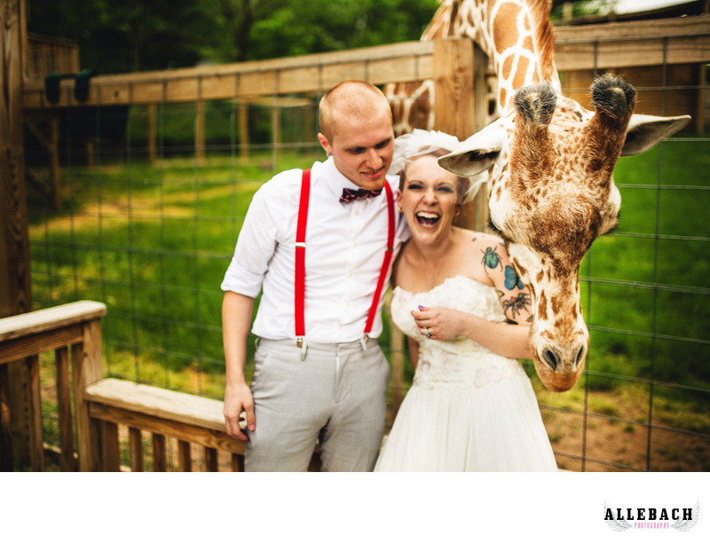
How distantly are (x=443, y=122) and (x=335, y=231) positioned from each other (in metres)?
0.62

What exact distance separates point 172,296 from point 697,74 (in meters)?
4.24

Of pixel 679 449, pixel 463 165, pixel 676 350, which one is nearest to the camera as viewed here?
pixel 463 165

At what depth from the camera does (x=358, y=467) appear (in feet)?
6.23

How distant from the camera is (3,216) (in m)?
2.76

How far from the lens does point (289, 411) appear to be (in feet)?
5.93

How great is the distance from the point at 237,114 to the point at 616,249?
961cm

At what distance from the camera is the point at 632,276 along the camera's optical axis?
202 inches

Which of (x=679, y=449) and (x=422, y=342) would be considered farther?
(x=679, y=449)

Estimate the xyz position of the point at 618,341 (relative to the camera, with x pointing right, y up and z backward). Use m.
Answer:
(2.14, -0.50, -4.35)

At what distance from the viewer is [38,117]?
3.39 meters

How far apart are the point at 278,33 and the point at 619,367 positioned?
40.2ft

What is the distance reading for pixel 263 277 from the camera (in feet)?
6.29

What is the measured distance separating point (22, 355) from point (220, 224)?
18.1 feet

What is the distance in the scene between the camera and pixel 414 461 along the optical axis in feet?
5.93

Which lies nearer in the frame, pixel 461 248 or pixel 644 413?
pixel 461 248

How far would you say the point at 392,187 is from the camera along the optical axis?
6.38ft

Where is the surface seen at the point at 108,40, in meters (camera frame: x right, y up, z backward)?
(-5.58, 5.42, -12.12)

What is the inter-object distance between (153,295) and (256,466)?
362cm

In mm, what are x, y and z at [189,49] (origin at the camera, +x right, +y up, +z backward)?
(-4342, 6042, -14039)

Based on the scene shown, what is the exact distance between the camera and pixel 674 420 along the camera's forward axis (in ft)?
10.6

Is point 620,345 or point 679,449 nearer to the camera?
point 679,449

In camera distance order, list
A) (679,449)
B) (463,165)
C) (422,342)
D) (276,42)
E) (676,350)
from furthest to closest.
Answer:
(276,42) > (676,350) > (679,449) > (422,342) > (463,165)
